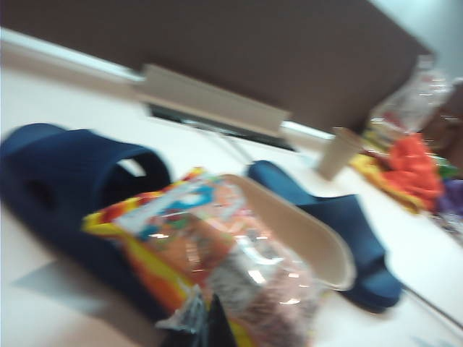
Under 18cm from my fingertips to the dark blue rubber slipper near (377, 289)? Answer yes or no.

no

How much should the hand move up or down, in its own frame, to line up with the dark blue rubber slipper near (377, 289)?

23.5cm down

